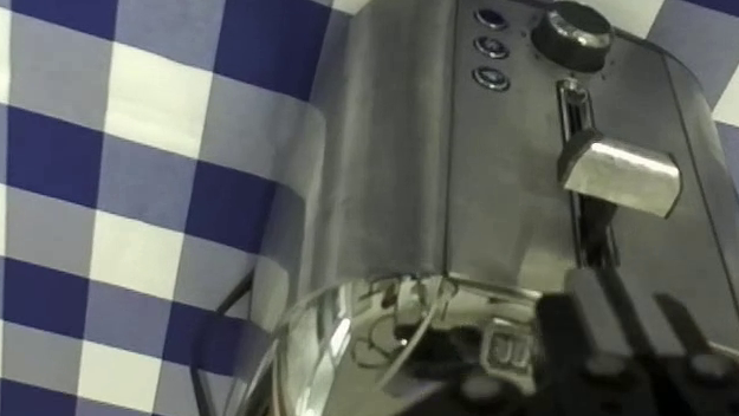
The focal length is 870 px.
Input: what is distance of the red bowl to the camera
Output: The camera can't see the red bowl from here.
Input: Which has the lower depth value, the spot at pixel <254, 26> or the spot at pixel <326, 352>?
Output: the spot at pixel <326, 352>
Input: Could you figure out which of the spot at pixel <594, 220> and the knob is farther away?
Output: Farther: the knob
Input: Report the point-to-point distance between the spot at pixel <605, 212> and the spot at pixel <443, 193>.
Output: Best guess: 4.1 centimetres.
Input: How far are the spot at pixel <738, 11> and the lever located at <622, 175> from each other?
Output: Roughly 15.0 centimetres.
